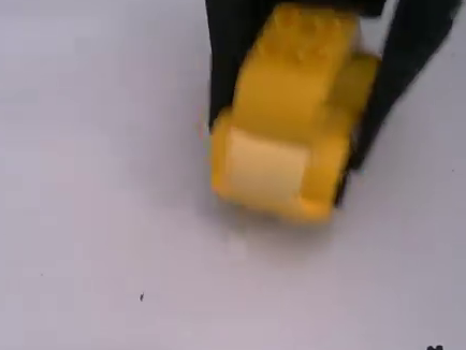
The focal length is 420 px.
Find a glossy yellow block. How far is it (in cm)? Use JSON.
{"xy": [281, 140], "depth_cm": 16.1}
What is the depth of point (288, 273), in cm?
19.2
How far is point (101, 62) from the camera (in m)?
0.281
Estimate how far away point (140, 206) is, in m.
0.215
